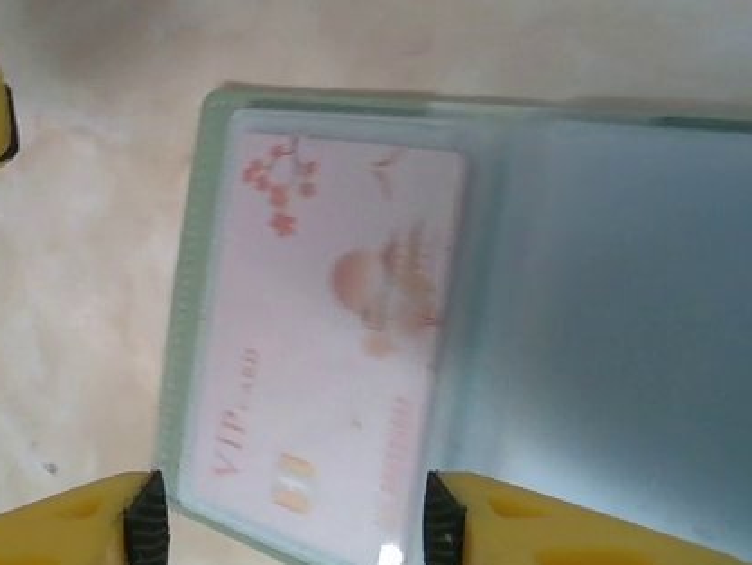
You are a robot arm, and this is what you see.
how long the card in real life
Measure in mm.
89 millimetres
